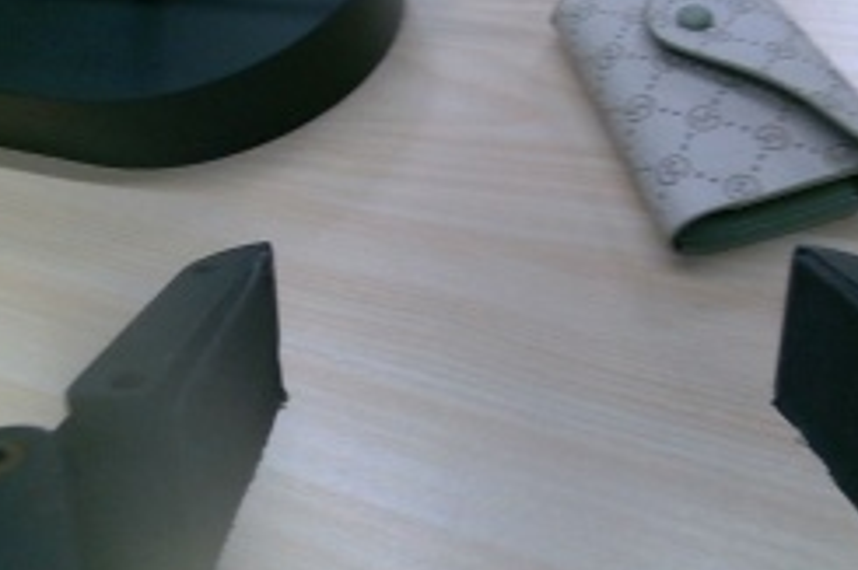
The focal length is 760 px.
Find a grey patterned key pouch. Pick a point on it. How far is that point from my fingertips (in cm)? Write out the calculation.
Where the fingertips would meet: pixel (521, 288), depth ≈ 11.2 cm
Grey patterned key pouch: pixel (719, 96), depth ≈ 20.7 cm
Ahead = object depth - fingertip depth = 20.7 - 11.2 = 9.5 cm
Right of the fingertips ≈ 6.1 cm
Down from the fingertips ≈ -4.7 cm
Distance = sqrt(ahead^2 + right^2 + down^2) = sqrt(9.5^2 + 6.1^2 + (-4.7)^2) = 12.2 cm
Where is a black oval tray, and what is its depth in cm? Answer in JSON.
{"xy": [246, 103], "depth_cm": 23.6}
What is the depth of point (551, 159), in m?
0.23
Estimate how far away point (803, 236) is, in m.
0.20
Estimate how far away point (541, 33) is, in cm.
27.0
